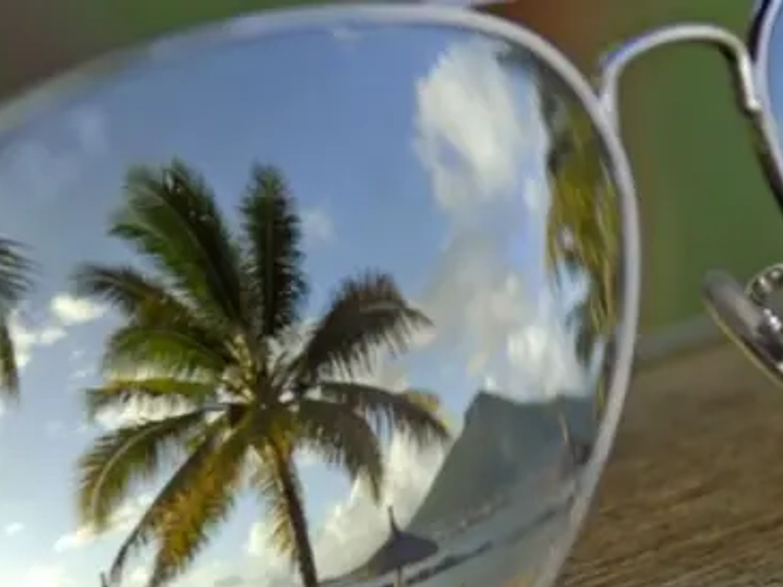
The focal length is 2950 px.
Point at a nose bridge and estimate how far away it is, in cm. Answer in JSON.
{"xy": [670, 39], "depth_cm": 29.2}
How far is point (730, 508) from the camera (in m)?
0.319
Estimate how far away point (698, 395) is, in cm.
36.0
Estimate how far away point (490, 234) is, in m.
0.274
